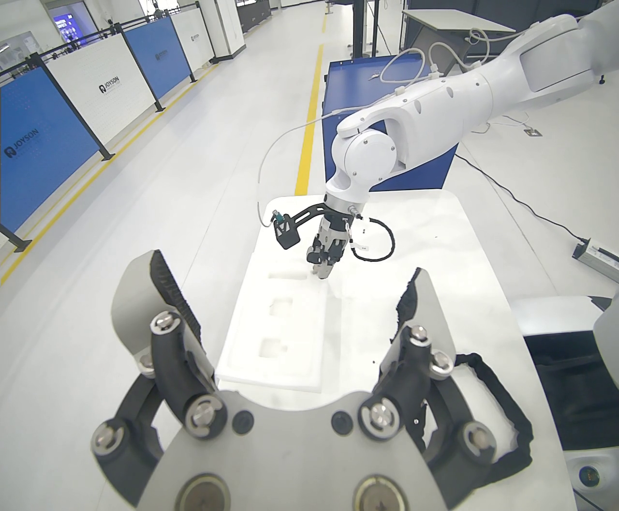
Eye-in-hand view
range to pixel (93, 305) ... 138.1 cm
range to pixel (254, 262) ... 60.0 cm
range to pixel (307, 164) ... 198.9 cm
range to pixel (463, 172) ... 168.6 cm
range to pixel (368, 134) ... 32.0 cm
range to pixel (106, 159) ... 277.3 cm
